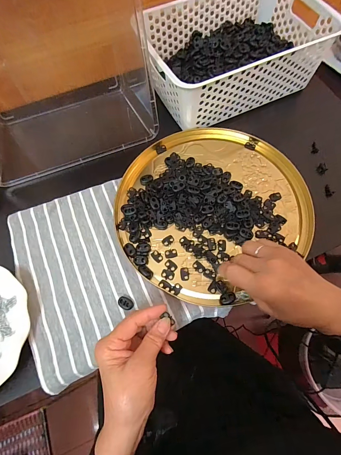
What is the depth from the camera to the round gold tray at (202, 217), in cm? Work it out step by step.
Edges: (114, 217), (315, 217)
Physical size parallel to the image plane ≈ 31.6 cm
Apparent size = 315 - 114 = 201 px
Focal length ≈ 260 px
Distance = focal length · physical size / apparent size = 260 · 31.6 / 201 = 40.9 cm
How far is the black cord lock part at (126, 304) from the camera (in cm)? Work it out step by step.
Edges: (117, 303), (134, 303)
Physical size parallel to the image plane ≈ 2.2 cm
Apparent size = 134 - 117 = 17 px
Distance = focal length · physical size / apparent size = 260 · 2.2 / 17 = 33.6 cm
